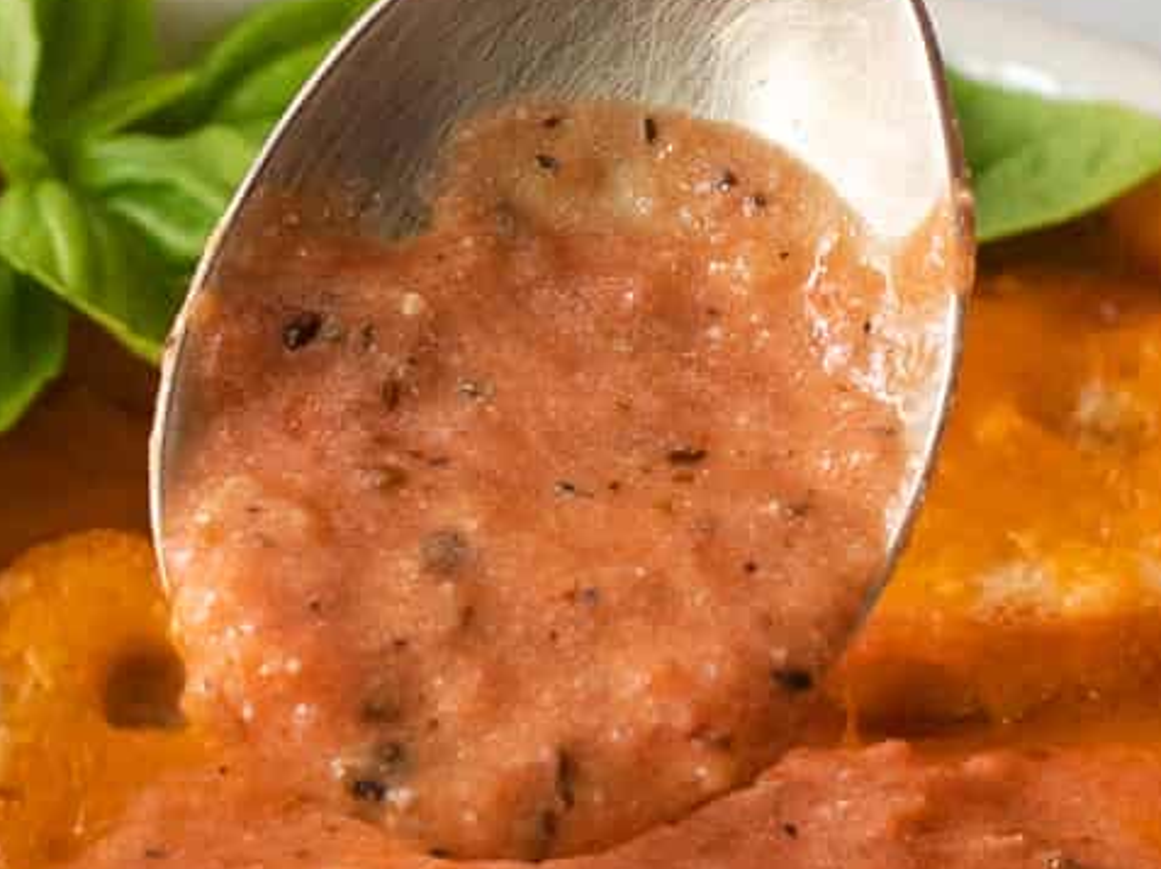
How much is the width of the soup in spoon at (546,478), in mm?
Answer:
About 37 millimetres.
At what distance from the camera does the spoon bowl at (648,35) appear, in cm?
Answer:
About 42.8 centimetres.
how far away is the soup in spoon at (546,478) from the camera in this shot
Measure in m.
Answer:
About 0.412 metres.
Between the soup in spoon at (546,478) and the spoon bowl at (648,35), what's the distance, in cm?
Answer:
About 2.9 centimetres.
